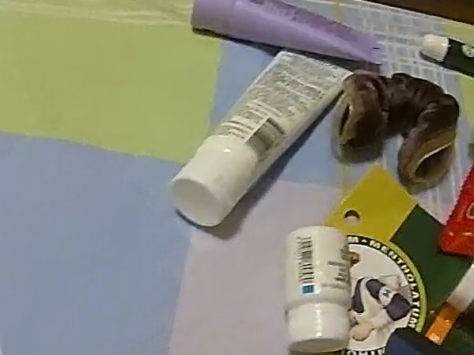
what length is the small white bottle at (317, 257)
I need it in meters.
0.050m.
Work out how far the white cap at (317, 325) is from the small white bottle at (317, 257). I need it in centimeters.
2.7cm.
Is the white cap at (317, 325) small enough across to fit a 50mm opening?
Yep.
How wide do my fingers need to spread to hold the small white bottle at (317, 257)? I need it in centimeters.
2.5cm.
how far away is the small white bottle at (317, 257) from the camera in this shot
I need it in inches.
9.0in.
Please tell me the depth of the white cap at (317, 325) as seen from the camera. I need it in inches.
8.6in.
